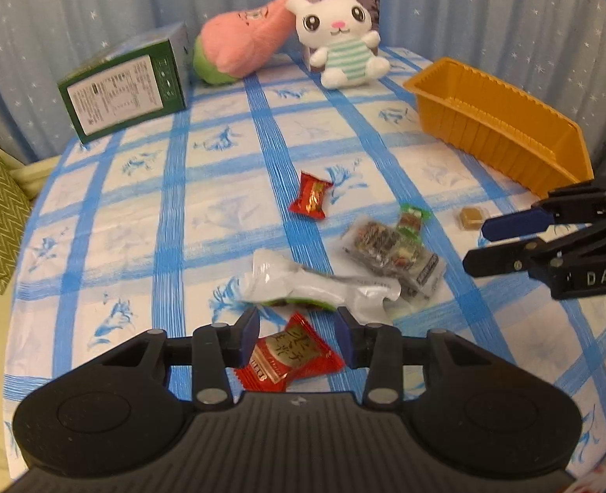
depth at the surface at [479, 134] (inches) ... 11
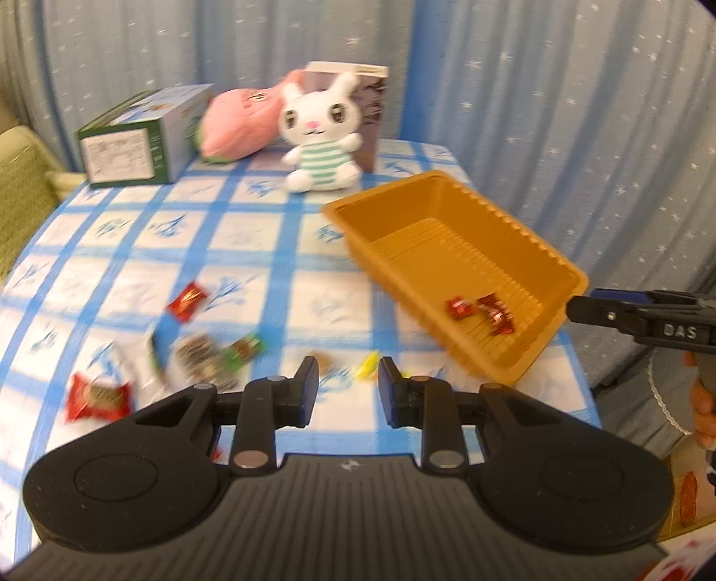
depth at the surface at [424, 32] (inches) ... 22
